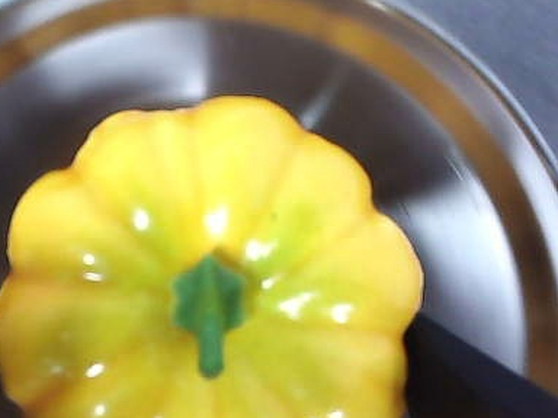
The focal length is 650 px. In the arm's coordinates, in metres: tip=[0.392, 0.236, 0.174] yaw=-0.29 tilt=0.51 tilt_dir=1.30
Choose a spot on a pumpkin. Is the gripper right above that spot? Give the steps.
Pumpkin: pixel (202, 309)
Spot straight below the gripper: (204, 335)
Gap right in the picture ≈ -0.001 m
Gap up in the picture ≈ 0.006 m
Picture right, in the arm's axes = (cos(yaw), sin(yaw)) = (cos(-0.29), sin(-0.29)) = (0.958, -0.286)
Picture up, in the arm's axes = (-sin(yaw), cos(yaw)) = (0.286, 0.958)
Move = gap right × picture right + gap up × picture up = -0.001 × (0.958, -0.286) + 0.006 × (0.286, 0.958) = (0.001, 0.006) m
Target = tip + move = (0.392, 0.236) + (0.001, 0.006) = (0.393, 0.242) m
Length of the move = √(0.001² + 0.006²) = 0.006 m
Lined up (within 0.02 m)? 0.006 < 0.02, so yes
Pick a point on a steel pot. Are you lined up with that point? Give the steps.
Steel pot: pixel (536, 211)
Spot straight below the gripper: (204, 335)
Gap right in the picture ≈ 0.060 m
Gap up in the picture ≈ 0.024 m
Picture right, in the arm's axes = (cos(yaw), sin(yaw)) = (cos(-0.29), sin(-0.29)) = (0.958, -0.286)
Picture up, in the arm's axes = (-sin(yaw), cos(yaw)) = (0.286, 0.958)
Move = gap right × picture right + gap up × picture up = 0.060 × (0.958, -0.286) + 0.024 × (0.286, 0.958) = (0.064, 0.006) m
Target = tip + move = (0.392, 0.236) + (0.064, 0.006) = (0.456, 0.242) m
Length of the move = √(0.064² + 0.006²) = 0.064 m
Lined up (within 0.02 m)? 0.064 ≥ 0.02, so no
